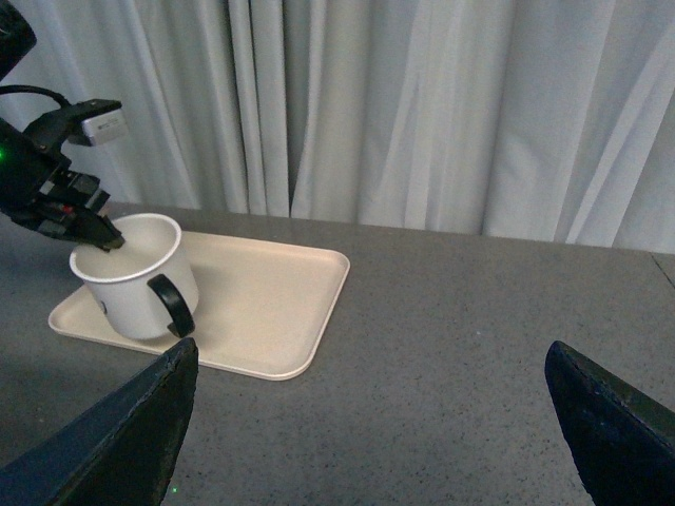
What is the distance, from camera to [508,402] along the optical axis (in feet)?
1.219

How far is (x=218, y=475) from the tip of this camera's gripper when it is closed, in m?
0.280

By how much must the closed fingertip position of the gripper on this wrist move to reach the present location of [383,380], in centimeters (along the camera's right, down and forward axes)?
(3.5, 9.2, 29.5)

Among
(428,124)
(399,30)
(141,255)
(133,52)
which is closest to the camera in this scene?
(141,255)

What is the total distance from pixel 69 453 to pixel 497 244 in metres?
0.611

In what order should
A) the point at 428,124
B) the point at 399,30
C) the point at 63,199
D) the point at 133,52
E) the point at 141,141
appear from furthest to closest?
the point at 141,141
the point at 133,52
the point at 428,124
the point at 399,30
the point at 63,199

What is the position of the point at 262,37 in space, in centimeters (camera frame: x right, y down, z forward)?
(-9.5, -27.8, 52.5)

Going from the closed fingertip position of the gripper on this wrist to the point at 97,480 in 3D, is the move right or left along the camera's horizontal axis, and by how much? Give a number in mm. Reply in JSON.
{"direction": "left", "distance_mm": 45}

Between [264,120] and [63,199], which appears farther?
[264,120]

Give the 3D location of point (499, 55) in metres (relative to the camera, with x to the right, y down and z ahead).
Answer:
(0.192, -0.241, 0.495)

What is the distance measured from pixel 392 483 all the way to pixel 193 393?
0.265m

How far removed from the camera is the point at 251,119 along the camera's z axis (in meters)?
0.592

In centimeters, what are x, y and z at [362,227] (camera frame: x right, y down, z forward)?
(3.8, -4.8, 66.0)

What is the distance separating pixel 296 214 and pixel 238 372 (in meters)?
0.331

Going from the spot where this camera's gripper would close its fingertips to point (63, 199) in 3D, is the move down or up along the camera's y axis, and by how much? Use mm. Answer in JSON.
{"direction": "up", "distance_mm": 73}

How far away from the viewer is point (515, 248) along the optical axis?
59.9 centimetres

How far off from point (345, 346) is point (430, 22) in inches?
14.38

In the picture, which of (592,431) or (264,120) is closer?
(592,431)

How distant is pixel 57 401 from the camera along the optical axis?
381mm

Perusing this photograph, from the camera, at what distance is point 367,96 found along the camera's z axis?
0.550 m

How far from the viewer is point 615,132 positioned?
18.82 inches

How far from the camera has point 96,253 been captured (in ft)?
1.348

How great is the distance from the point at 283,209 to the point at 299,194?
43mm

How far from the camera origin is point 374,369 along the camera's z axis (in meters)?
0.407

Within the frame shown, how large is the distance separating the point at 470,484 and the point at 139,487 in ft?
0.981

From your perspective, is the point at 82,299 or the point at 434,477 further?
the point at 82,299

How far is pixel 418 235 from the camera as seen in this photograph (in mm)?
634
